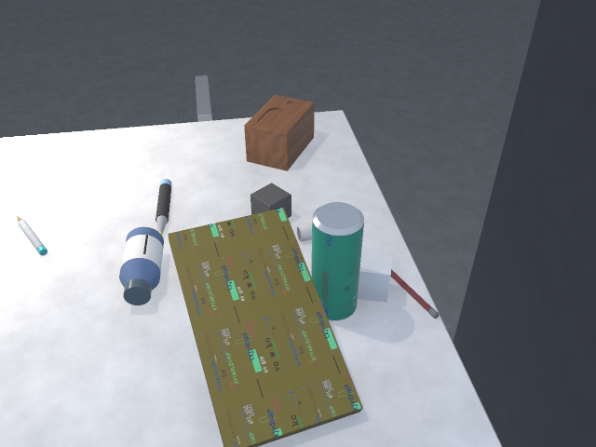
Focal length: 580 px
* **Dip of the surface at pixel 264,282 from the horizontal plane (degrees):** 19°
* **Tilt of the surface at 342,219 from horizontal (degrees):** 0°
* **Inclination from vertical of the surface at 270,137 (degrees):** 0°
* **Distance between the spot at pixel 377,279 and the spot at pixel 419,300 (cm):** 5.8 centimeters
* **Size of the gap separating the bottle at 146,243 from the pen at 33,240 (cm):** 10.7 centimeters
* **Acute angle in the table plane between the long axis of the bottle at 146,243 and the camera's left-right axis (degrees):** 84°
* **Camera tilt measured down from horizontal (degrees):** 39°
